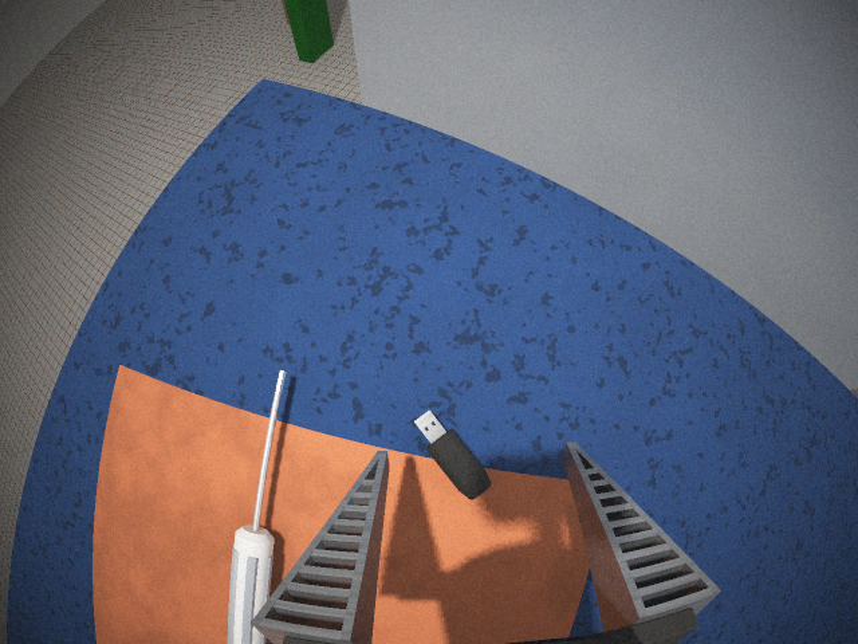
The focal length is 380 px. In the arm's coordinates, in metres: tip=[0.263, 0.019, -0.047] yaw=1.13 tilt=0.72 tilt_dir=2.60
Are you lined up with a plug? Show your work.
Plug: pixel (453, 458)
Spot straight below the gripper: (468, 452)
Offset right in the picture ≈ -0.007 m
Offset up in the picture ≈ -0.002 m
Picture right, in the arm's axes = (cos(yaw), sin(yaw)) = (cos(1.13), sin(1.13)) = (0.427, 0.904)
Picture up, in the arm's axes = (-sin(yaw), cos(yaw)) = (-0.904, 0.427)
Move = offset right × picture right + offset up × picture up = -0.007 × (0.427, 0.904) + (-0.002) × (-0.904, 0.427) = (-0.001, -0.007) m
New position = tip + move = (0.263, 0.019) + (-0.001, -0.007) = (0.262, 0.012) m
Length of the move = √((-0.001)² + (-0.007)²) = 0.007 m
Lined up (within 0.02 m)? 0.007 < 0.02, so yes
